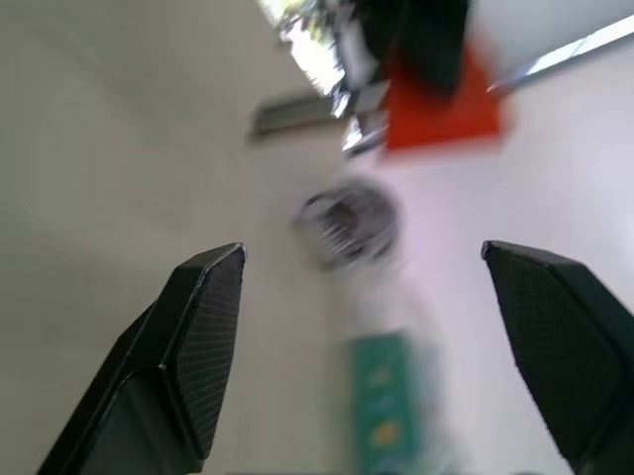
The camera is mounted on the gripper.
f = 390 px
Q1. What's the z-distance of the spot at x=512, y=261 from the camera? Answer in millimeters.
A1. 89 millimeters

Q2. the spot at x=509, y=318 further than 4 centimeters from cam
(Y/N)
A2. Y

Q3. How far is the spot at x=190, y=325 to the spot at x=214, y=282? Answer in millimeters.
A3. 14 millimeters

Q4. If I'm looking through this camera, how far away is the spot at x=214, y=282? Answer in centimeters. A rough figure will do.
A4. 8 centimeters

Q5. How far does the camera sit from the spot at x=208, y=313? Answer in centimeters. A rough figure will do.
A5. 7 centimeters

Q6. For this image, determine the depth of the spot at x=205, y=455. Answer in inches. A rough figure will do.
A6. 3 inches

